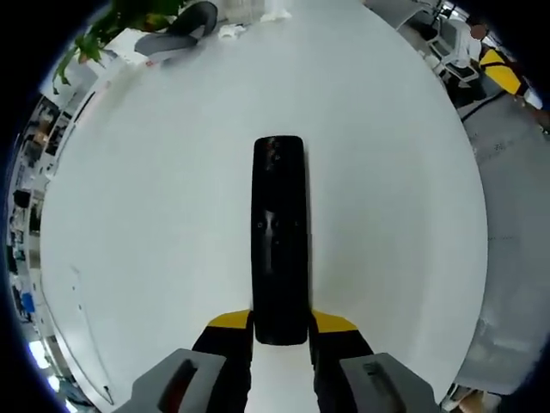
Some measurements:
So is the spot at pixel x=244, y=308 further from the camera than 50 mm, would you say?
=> yes
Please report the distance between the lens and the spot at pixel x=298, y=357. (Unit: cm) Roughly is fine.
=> approx. 11 cm
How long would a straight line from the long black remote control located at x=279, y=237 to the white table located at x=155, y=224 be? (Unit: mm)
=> approx. 115 mm
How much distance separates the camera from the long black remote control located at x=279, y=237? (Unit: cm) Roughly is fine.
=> approx. 11 cm
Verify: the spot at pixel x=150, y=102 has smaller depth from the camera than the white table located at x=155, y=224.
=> no
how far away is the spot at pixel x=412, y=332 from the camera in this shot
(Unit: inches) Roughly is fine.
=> approx. 4 in
